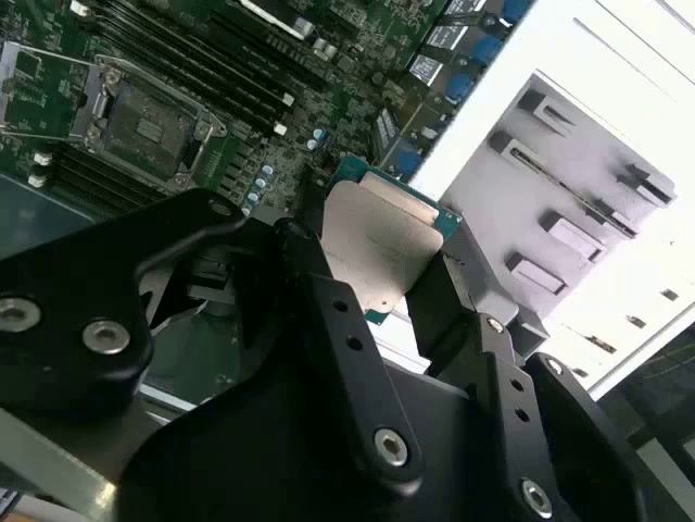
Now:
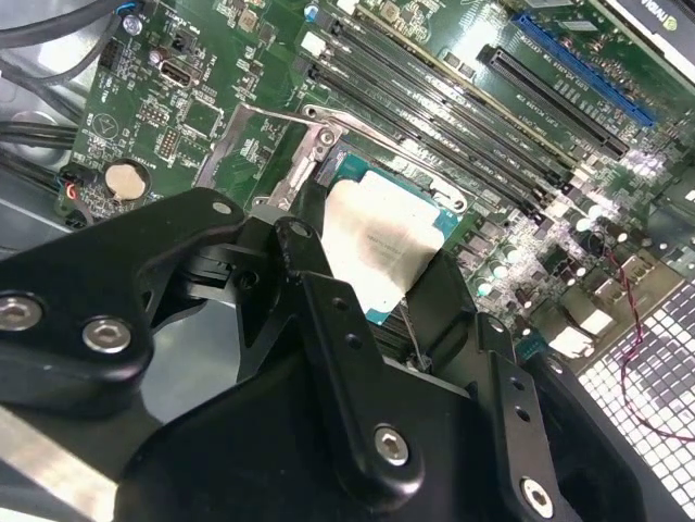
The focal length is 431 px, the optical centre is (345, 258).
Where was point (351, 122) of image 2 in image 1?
[129, 67]
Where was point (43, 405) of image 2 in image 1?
on the gripper
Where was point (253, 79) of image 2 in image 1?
[56, 36]
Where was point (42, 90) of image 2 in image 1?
out of view
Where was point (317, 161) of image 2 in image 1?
[110, 96]
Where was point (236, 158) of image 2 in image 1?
[56, 94]
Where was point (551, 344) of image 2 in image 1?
hidden
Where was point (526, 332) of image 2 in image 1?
hidden
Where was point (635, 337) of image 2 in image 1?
hidden
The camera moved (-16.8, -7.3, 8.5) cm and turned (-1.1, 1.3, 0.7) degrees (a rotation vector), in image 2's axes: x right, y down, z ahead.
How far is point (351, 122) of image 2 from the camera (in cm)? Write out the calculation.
In image 1: (129, 67)
Lens distortion: small
With the camera's turn undone = (129, 67) rotated by (1.1, -1.3, -0.7) degrees = (112, 57)
Disparity in x = 112 - 351 = -239 px
Pixels from centre = 112 - 345 = -233 px
Depth = (focal length × move right - pixels from centre × move ahead) / disparity = (431 × (-16.8) - (-233) × 8.5) / (-239) = (-7240.8 - (-1980.5)) / (-239) = -5260.3 / (-239) = 22.0 cm
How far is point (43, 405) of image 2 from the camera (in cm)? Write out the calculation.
In image 1: it moves with the camera, so can't triangulate
Depth by eye ≈ 5.6 cm
